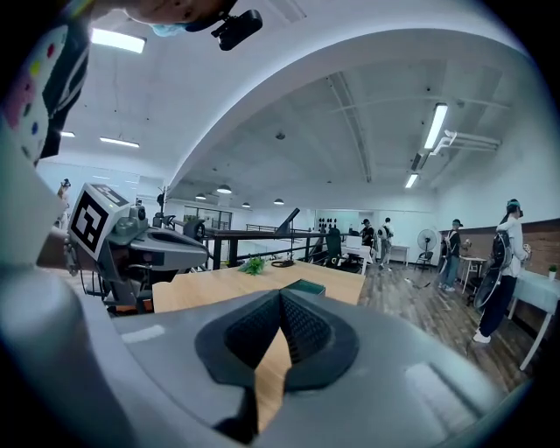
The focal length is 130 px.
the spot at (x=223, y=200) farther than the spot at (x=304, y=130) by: 270 cm
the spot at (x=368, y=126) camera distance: 225 cm
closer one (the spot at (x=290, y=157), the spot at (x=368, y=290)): the spot at (x=368, y=290)
